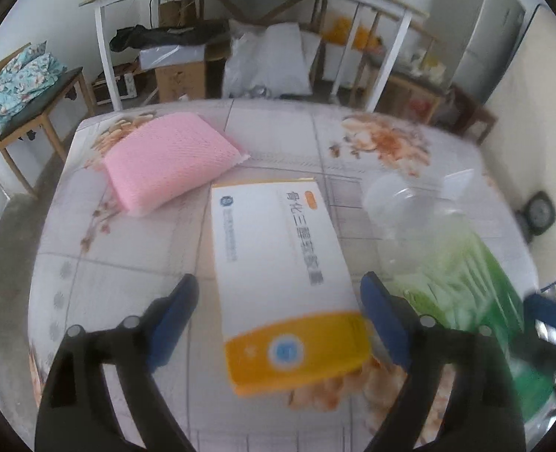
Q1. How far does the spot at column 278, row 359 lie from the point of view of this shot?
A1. ~3.8 inches

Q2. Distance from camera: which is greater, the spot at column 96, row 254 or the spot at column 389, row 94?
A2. the spot at column 389, row 94

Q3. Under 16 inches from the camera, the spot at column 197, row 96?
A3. no

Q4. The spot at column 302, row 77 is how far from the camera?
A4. ~44.9 inches

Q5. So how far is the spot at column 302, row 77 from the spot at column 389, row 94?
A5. ~24.2 inches

